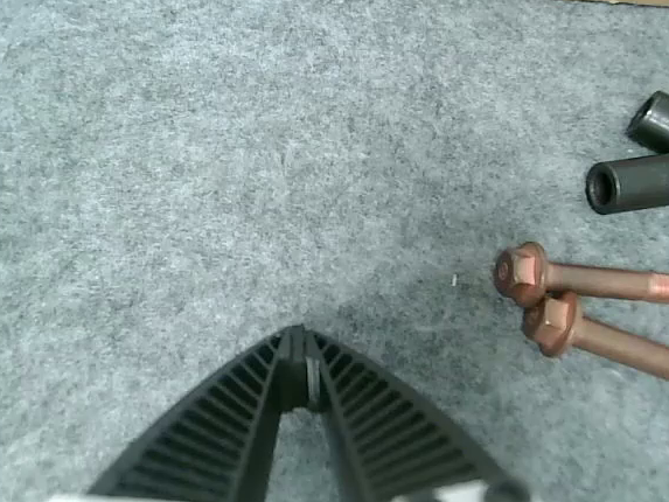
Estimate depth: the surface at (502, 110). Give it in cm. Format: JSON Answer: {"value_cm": 19.7}
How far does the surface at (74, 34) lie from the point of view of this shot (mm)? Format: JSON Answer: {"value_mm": 200}
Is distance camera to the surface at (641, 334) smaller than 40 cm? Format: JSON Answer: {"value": true}
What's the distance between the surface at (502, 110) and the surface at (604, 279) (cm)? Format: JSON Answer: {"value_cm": 7.3}
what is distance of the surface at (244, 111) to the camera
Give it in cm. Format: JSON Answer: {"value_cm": 19.1}
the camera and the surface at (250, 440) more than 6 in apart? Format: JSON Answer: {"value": false}
